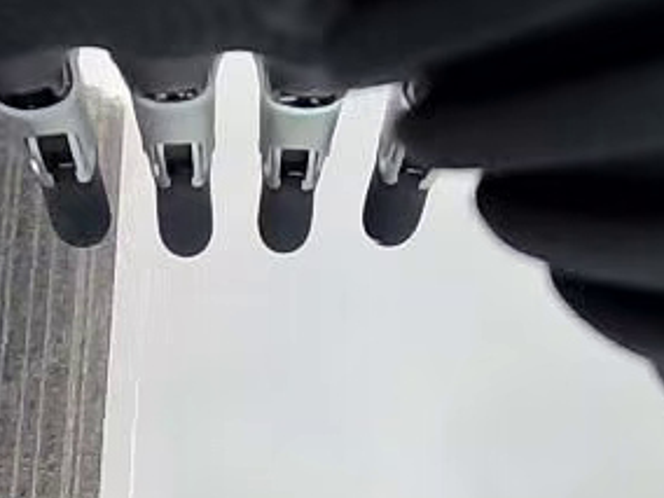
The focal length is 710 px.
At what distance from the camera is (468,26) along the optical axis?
6.4cm

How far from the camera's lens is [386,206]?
0.158m

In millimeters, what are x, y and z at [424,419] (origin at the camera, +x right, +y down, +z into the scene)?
(35, 67, 280)

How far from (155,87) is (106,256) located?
1.732 feet

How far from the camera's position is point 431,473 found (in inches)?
10.81

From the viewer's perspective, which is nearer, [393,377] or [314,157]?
[314,157]

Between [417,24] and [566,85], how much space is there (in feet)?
0.048

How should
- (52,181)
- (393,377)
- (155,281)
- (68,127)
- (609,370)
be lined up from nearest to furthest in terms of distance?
(68,127) → (52,181) → (609,370) → (393,377) → (155,281)

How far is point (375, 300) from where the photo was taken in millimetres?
311

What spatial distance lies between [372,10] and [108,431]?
1.923ft

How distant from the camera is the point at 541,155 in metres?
0.071

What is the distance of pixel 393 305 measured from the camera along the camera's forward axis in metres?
0.300

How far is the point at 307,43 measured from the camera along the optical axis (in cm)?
7.9

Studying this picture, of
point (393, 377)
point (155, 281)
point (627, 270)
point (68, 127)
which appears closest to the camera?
point (627, 270)

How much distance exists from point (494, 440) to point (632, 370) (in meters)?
0.060

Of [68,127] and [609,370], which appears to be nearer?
[68,127]

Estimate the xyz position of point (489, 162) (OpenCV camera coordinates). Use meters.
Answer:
(0.017, -0.009, 0.077)

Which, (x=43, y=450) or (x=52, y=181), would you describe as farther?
(x=43, y=450)

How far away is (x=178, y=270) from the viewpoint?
0.504 metres

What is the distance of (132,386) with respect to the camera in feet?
1.851

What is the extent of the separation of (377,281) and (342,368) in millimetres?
46

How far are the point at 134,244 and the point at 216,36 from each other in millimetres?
538

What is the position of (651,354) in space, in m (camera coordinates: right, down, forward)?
(0.033, 0.011, 0.077)
